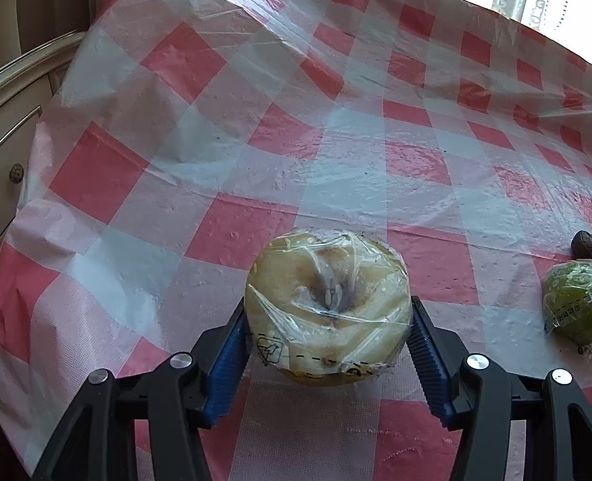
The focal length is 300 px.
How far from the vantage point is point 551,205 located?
0.211 m

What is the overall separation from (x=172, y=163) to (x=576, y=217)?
0.370 metres

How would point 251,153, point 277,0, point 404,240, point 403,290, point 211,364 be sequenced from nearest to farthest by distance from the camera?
point 211,364 < point 403,290 < point 404,240 < point 251,153 < point 277,0

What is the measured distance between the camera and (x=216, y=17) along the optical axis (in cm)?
20.5

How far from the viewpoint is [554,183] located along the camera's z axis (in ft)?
0.783

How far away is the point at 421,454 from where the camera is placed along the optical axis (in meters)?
0.096

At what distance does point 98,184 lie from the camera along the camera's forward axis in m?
0.168

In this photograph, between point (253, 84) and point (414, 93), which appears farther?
point (414, 93)

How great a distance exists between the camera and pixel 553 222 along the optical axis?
0.194 m

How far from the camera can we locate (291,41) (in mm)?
267

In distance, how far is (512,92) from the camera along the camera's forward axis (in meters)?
0.352

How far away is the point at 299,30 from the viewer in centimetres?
31.1

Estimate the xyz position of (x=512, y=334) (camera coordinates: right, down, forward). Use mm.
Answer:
(120, 55, 131)

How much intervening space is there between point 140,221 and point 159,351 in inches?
3.36

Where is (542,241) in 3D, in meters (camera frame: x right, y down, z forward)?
(0.193, 0.003, 0.177)

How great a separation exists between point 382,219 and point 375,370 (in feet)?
0.397

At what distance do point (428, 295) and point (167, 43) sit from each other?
0.851 feet

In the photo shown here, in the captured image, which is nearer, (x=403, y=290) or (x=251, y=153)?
(x=403, y=290)

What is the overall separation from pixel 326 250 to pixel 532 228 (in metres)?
0.195

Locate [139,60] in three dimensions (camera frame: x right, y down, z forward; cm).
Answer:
(-12.2, -13.1, 17.3)

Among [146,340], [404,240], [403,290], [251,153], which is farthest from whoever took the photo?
[251,153]
